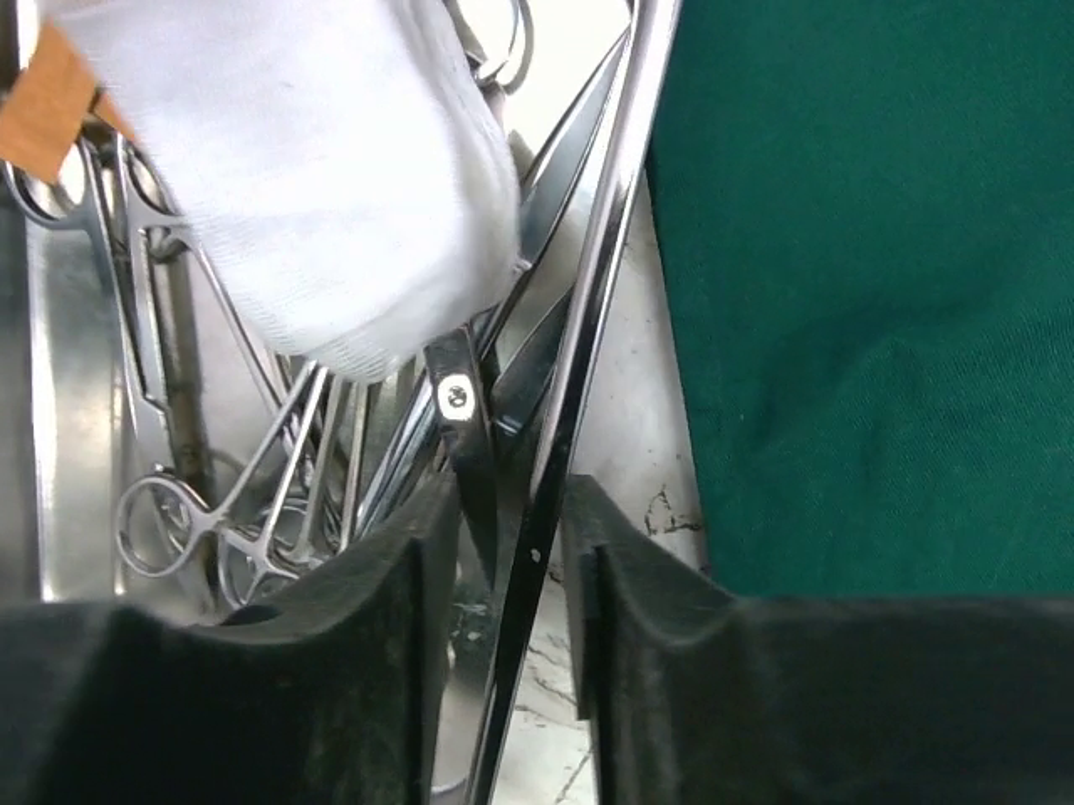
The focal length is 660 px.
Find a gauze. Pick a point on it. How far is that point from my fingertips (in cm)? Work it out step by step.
Where the fingertips would meet: at (509, 486), depth ≈ 14.9 cm
Gauze: at (326, 143), depth ≈ 11.3 cm
Forward = object depth − fingertip depth = 11.3 − 14.9 = -3.6 cm
Right of the fingertips ≈ -3.0 cm
Down from the fingertips ≈ -6.3 cm
Straight-line distance = √(forward² + right² + down²) = √((-3.6)² + (-3.0)² + (-6.3)²) = 7.9 cm
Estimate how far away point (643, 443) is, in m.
0.154
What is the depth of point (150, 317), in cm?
16.6
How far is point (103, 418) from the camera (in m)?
0.180
